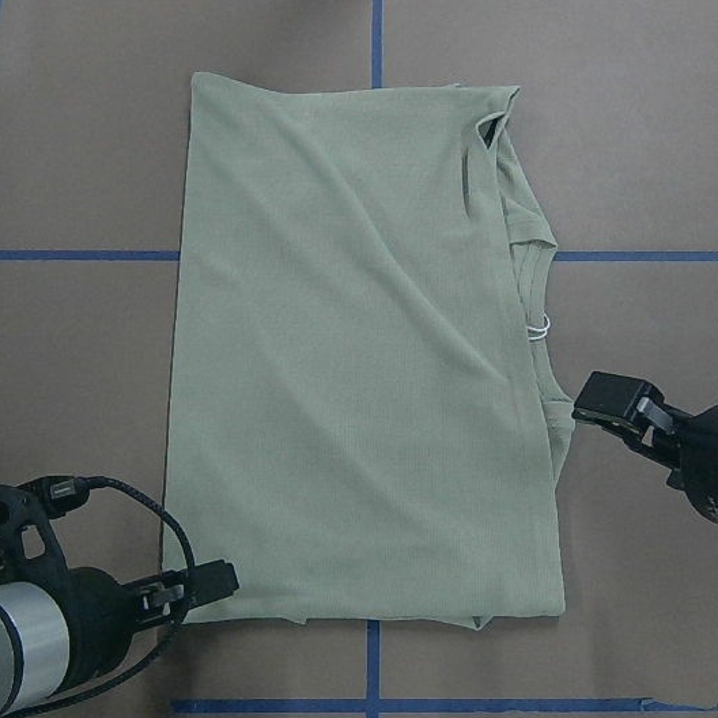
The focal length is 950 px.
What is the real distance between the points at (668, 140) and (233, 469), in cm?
53.0
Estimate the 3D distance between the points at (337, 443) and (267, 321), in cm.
13.4
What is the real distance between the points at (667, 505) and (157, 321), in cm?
48.4
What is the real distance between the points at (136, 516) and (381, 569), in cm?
21.4
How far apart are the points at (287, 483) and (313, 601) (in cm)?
10.2
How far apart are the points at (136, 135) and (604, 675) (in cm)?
66.3
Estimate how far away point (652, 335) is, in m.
0.875
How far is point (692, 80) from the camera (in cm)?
97.5
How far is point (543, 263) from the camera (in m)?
0.891
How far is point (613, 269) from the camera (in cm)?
89.3
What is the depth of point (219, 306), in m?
0.863
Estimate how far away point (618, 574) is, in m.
0.795
